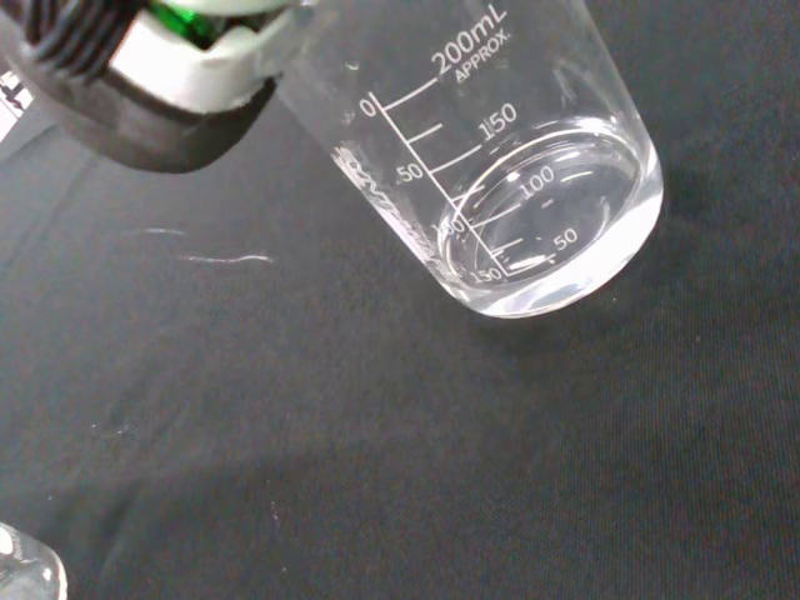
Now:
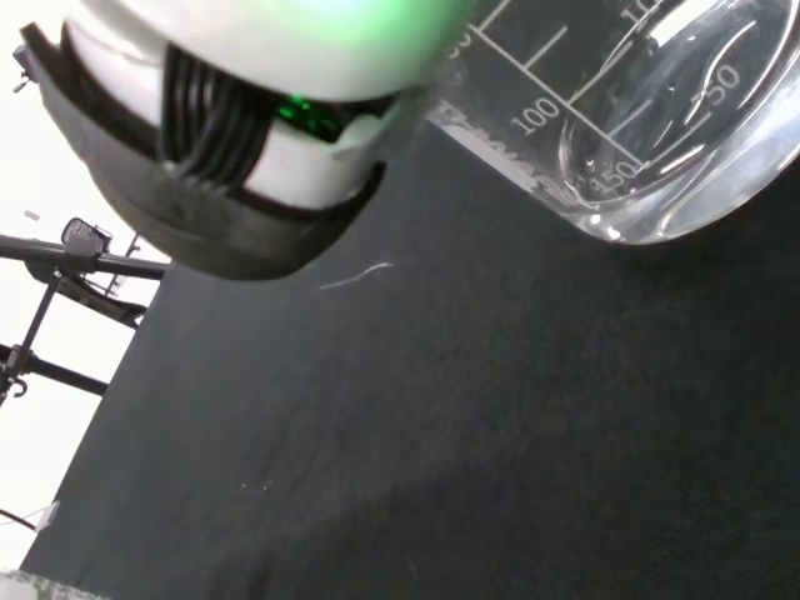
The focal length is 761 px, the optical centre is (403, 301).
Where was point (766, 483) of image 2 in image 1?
[542, 495]
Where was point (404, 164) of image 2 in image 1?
[288, 166]
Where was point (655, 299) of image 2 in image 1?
[491, 357]
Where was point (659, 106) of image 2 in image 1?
[525, 242]
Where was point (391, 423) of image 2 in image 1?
[263, 400]
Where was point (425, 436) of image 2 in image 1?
[295, 418]
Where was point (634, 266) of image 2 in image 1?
[480, 329]
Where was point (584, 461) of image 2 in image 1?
[425, 461]
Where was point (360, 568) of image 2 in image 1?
[226, 512]
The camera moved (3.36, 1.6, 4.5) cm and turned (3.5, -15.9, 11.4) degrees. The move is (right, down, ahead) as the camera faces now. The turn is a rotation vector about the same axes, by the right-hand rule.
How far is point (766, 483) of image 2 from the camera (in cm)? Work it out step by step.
Match in image 1: (542, 495)
Lens distortion: small
Corrected for the turn = (542, 495) rotated by (-3.5, 15.9, -11.4) degrees = (829, 511)
Disparity in x = 829 - 766 = 63 px
Pixels from centre = 829 - 403 = 426 px
Depth = (focal length × move right - pixels from centre × move ahead) / disparity = (761 × 3.36 - 426 × 4.5) / 63 = (2556.96 - 1917) / 63 = 639.96 / 63 = 10.2 cm
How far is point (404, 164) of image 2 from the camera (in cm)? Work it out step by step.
Match in image 1: (288, 166)
Lens distortion: small
Corrected for the turn = (288, 166) rotated by (-3.5, 15.9, -11.4) degrees = (480, 218)
Disparity in x = 480 - 404 = 76 px
Pixels from centre = 480 - 403 = 77 px
Depth = (focal length × move right - pixels from centre × move ahead) / disparity = (761 × 3.36 - 77 × 4.5) / 76 = (2556.96 - 346.5) / 76 = 2210.46 / 76 = 29.1 cm
